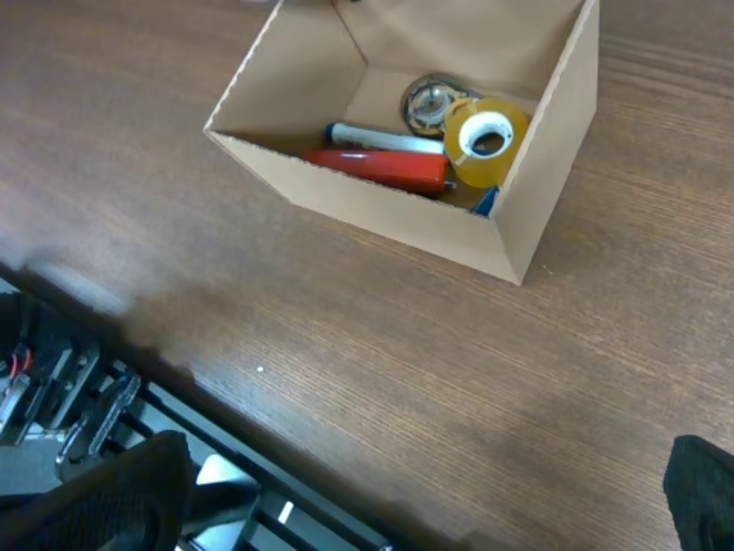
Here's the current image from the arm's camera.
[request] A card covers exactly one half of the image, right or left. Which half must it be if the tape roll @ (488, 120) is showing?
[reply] left
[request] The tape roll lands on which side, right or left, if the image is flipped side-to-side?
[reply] left
